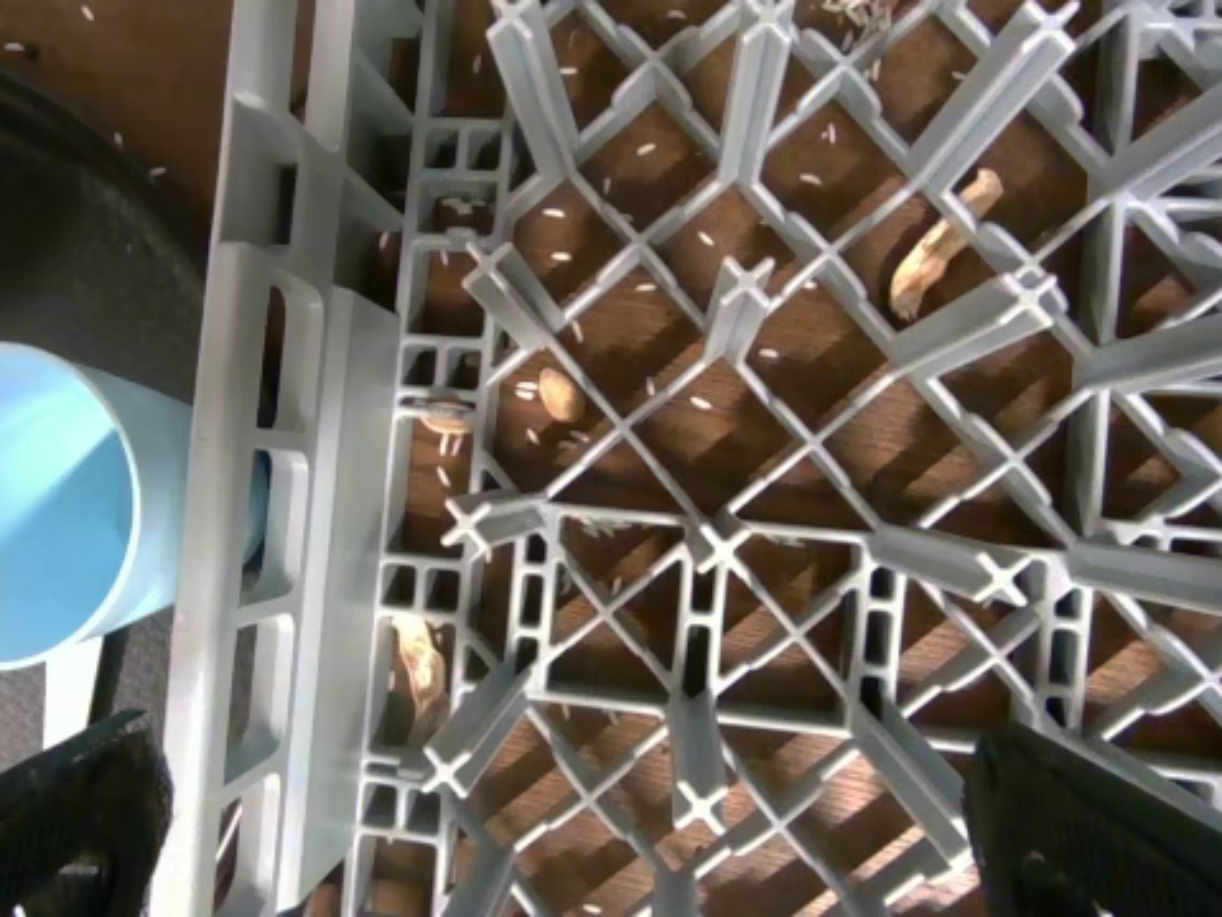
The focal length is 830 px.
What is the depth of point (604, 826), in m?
0.257
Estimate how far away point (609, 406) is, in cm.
25.9
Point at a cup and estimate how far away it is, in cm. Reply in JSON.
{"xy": [21, 457], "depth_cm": 23.3}
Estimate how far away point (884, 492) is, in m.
0.246
